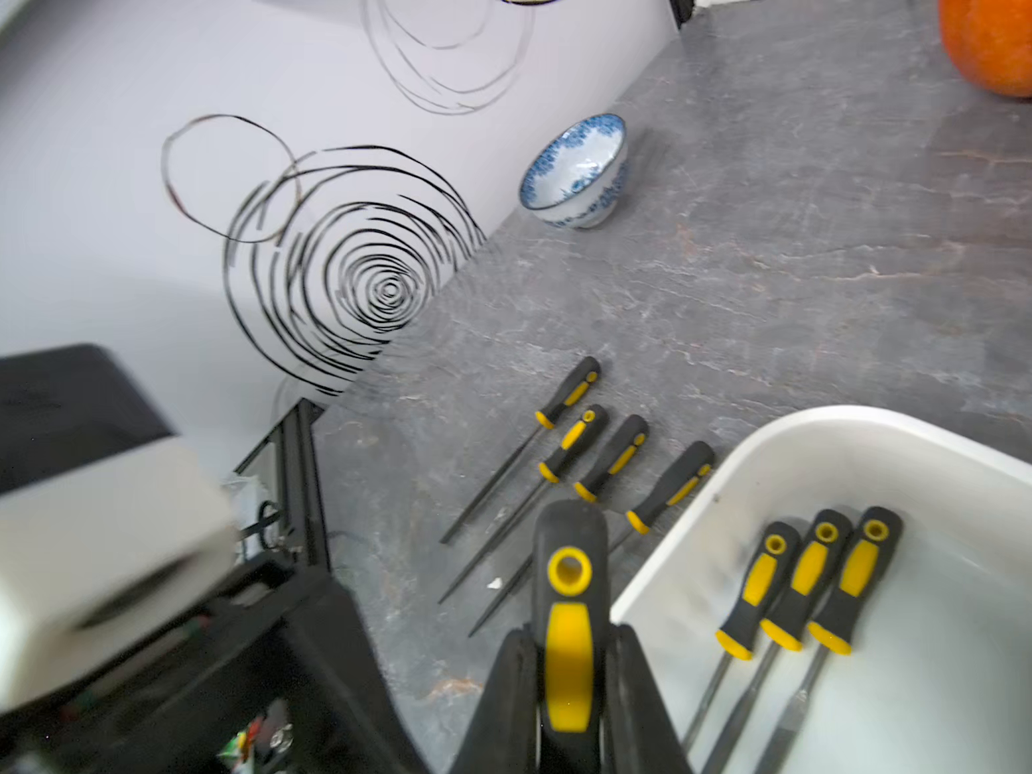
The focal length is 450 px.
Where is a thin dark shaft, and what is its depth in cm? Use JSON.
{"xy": [520, 449], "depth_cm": 34.6}
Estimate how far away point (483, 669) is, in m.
0.276
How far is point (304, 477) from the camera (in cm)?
50.3
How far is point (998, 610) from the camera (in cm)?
17.0
